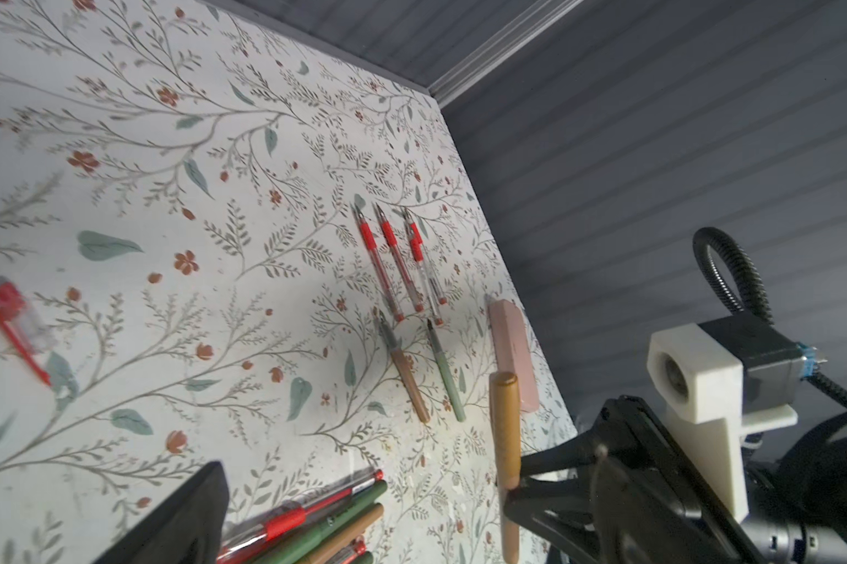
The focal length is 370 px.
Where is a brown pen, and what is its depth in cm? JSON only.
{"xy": [398, 356], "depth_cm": 39.2}
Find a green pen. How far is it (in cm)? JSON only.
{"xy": [434, 342], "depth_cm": 45.9}
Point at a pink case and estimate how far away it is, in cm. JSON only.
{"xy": [504, 315], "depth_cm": 60.3}
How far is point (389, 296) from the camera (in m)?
0.421
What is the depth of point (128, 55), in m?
0.278
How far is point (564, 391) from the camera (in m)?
0.804
